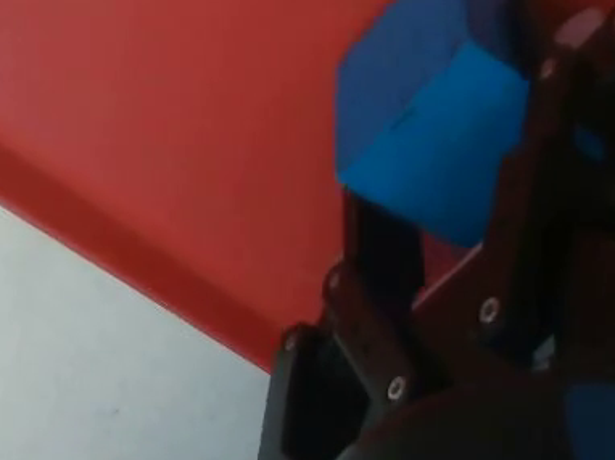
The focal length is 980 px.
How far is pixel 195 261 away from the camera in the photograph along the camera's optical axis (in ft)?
1.08

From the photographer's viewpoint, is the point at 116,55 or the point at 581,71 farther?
the point at 116,55

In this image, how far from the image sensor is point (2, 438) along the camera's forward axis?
1.311ft

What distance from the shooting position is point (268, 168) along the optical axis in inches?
11.88

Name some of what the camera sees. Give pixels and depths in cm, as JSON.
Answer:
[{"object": "block", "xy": [427, 118], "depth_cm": 22.1}]

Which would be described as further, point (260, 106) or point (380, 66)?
point (260, 106)

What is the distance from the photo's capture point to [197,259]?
32.8 centimetres

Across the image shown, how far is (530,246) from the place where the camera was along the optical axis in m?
0.16

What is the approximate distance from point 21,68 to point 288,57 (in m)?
0.08

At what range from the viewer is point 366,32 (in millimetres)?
267

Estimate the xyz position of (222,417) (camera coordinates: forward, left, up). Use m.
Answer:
(0.382, 0.033, -0.073)

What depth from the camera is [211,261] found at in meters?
0.33

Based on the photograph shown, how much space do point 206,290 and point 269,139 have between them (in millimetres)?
65

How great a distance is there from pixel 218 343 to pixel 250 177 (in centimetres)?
7.9

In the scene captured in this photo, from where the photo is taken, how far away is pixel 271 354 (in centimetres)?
33.9

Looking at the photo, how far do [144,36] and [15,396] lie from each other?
17.3 centimetres

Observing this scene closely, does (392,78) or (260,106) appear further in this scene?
(260,106)

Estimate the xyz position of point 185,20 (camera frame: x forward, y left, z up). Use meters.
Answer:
(0.273, 0.034, 0.058)
